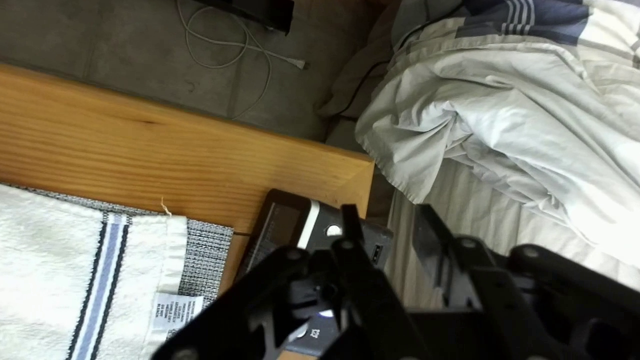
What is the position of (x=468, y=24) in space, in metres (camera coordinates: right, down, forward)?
(0.207, -0.225, 0.520)

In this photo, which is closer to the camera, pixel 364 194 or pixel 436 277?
pixel 436 277

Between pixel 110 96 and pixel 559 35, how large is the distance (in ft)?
1.620

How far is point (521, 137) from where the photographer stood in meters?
0.427

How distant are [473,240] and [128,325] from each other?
235 millimetres

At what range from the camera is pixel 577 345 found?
4.17 inches

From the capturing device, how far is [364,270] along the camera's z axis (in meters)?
0.104

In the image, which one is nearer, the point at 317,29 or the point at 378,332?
the point at 378,332

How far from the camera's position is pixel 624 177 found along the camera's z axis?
411 millimetres

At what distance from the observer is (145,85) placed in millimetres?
837

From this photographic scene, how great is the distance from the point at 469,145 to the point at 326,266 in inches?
17.62

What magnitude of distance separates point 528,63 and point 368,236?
34.0 centimetres

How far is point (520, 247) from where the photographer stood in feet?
0.406

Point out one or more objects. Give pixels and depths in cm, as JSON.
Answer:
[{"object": "bed", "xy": [499, 115], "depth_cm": 42.8}]

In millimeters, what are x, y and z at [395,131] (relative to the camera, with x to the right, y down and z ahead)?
(111, -77, 558)

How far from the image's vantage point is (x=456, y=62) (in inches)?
18.83

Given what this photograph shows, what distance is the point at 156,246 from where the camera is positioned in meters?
0.256
